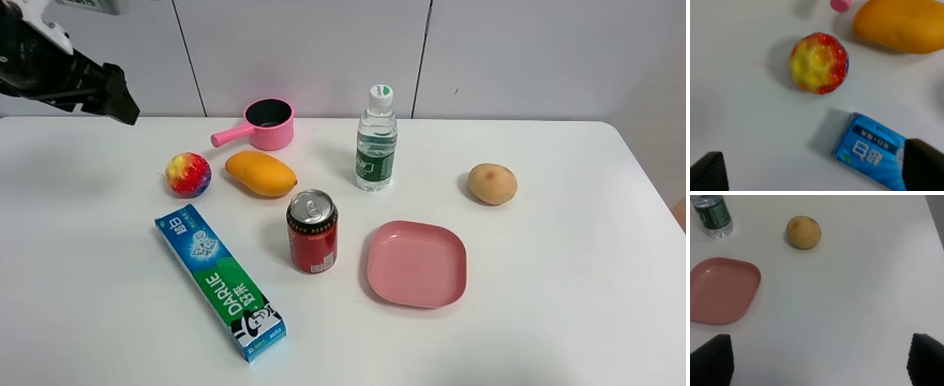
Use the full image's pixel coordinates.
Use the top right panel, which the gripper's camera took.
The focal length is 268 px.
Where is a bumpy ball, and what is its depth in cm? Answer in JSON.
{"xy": [818, 63], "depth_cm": 25.7}
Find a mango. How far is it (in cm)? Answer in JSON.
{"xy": [901, 23], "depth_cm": 26.0}
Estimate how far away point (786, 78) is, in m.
0.304
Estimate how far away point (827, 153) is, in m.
0.287
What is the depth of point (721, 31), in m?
0.319
